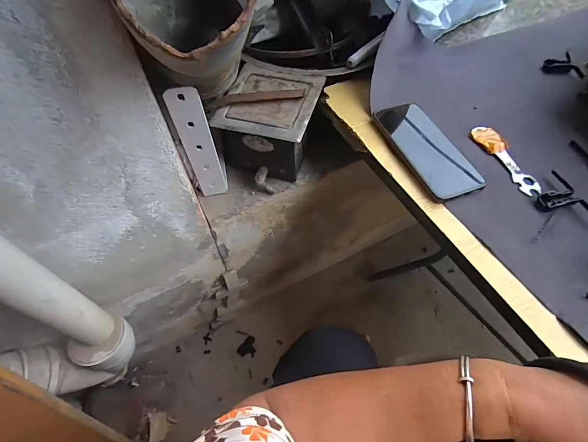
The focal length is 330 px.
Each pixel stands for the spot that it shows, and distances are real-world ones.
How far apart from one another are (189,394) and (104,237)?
49.4 cm

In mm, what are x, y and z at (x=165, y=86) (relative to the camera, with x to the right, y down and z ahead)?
(-133, -139, 339)

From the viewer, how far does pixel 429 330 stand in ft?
2.629

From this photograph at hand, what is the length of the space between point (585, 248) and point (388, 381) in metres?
0.287

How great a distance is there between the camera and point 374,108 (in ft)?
1.561

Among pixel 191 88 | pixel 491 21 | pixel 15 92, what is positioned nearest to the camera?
pixel 15 92

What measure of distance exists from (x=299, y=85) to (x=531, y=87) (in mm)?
385

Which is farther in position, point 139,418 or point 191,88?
point 139,418

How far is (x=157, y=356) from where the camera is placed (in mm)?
768

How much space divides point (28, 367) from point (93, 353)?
0.266 ft

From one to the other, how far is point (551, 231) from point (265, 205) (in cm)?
37.6

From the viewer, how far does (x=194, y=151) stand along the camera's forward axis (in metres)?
0.432

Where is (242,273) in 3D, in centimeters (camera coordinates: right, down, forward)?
(-10.3, 10.7, 66.2)

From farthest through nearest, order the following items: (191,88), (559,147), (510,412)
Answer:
(559,147) > (191,88) > (510,412)

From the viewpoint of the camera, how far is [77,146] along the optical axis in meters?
0.306

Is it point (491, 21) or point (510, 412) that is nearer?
point (510, 412)

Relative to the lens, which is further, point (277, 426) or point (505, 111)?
point (505, 111)

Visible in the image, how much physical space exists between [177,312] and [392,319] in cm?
50.7

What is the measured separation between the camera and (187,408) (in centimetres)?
72.7

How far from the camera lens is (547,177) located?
422 millimetres

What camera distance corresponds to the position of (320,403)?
264 millimetres

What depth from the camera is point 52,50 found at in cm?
24.5

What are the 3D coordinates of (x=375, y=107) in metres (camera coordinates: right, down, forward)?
(0.118, -0.165, 0.475)
